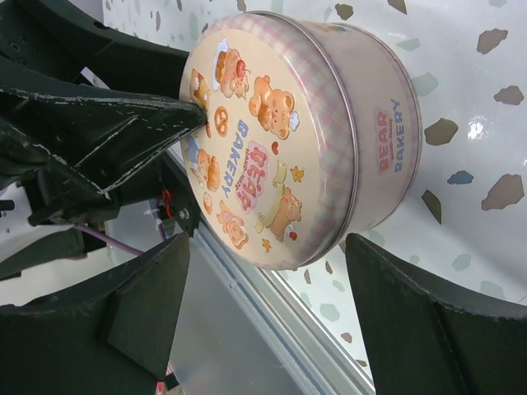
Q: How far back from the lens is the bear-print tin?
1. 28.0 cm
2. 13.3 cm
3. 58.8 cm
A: 2
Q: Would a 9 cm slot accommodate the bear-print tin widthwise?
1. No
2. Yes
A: 1
